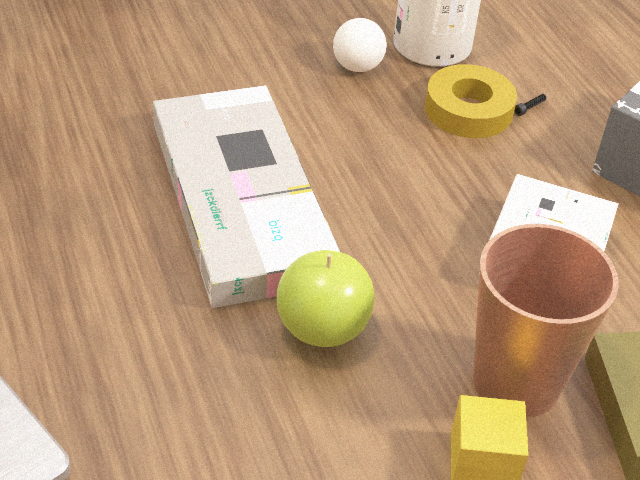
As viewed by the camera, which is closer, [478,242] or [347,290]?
[347,290]

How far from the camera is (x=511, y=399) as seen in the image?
65.1 centimetres

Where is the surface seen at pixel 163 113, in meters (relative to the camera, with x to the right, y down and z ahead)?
(-0.114, -0.092, 0.812)

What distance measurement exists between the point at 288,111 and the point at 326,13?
143 mm

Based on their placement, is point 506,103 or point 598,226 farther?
point 506,103

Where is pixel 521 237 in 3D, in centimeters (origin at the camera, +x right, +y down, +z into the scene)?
(11.6, -0.1, 64.1)

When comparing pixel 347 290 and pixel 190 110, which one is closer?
pixel 347 290

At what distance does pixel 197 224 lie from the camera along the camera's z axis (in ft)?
2.40

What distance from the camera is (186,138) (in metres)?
0.79

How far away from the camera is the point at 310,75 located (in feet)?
2.94

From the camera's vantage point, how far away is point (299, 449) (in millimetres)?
638

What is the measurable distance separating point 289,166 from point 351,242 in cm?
7.0

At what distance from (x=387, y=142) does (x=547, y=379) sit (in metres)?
0.27

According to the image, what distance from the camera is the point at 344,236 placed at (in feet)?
2.51

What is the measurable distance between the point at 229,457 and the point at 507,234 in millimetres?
203

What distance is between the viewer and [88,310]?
0.70m

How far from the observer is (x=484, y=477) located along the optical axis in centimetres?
61.8
